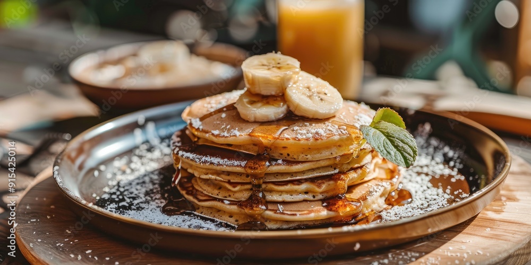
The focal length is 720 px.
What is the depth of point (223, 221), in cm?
41.1
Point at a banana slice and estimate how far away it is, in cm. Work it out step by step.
Position in the image: (270, 73)
Edges: (243, 77), (300, 68)
Apparent size = sqrt((300 - 243)^2 + (77 - 68)^2) = 58 px
True size: about 3.4 cm
Depth = focal length * true size / apparent size = 720 * 3.4 / 58 = 42.2 cm
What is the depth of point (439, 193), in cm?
42.4
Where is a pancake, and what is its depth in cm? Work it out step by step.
Position in the image: (280, 165)
Edges: (173, 154), (399, 178)
Apparent size = sqrt((399 - 173)^2 + (178 - 154)^2) = 227 px
True size: about 13.0 cm
Depth = focal length * true size / apparent size = 720 * 13.0 / 227 = 41.2 cm
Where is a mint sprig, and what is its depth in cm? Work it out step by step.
Position in the image: (391, 138)
Edges: (374, 115), (412, 164)
Apparent size = sqrt((412 - 374)^2 + (164 - 115)^2) = 62 px
True size: about 3.5 cm
Depth = focal length * true size / apparent size = 720 * 3.5 / 62 = 40.6 cm
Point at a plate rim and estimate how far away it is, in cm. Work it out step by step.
Position in the image: (276, 233)
Edges: (59, 189), (502, 183)
Apparent size = sqrt((502 - 59)^2 + (189 - 183)^2) = 443 px
True size: about 21.9 cm
Depth = focal length * true size / apparent size = 720 * 21.9 / 443 = 35.6 cm
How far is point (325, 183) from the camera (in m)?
0.41
